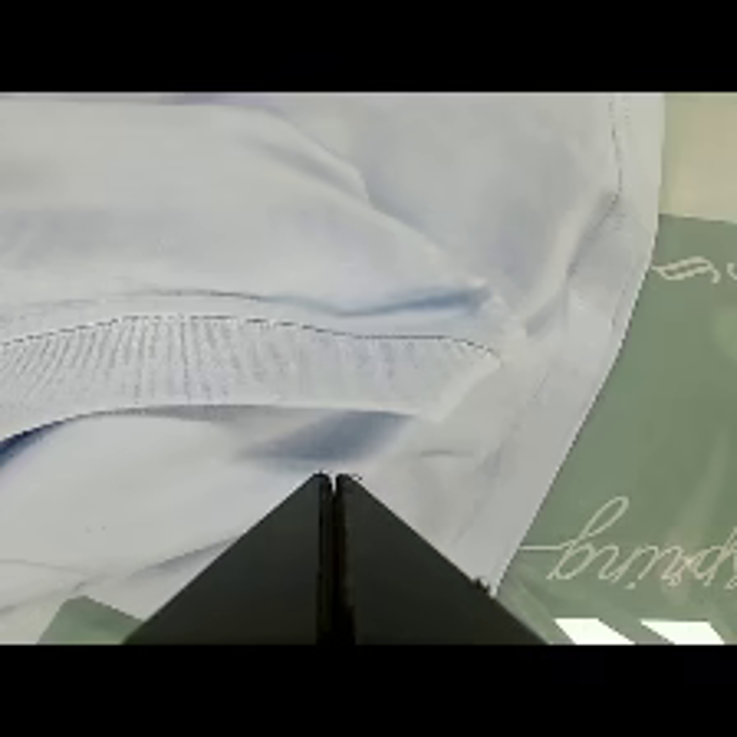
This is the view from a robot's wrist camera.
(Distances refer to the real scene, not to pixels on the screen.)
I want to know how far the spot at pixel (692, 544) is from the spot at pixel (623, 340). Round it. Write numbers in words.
ten centimetres
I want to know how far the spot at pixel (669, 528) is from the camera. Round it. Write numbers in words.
thirty-two centimetres
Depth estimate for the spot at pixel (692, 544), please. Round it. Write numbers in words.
thirty-three centimetres
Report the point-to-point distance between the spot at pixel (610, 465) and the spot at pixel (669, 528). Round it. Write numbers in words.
four centimetres
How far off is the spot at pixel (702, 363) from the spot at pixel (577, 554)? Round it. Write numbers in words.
nine centimetres
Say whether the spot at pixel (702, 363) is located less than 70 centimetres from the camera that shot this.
yes
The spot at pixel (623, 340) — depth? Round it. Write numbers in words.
thirty centimetres
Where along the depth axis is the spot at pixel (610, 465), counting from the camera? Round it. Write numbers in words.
thirty-one centimetres
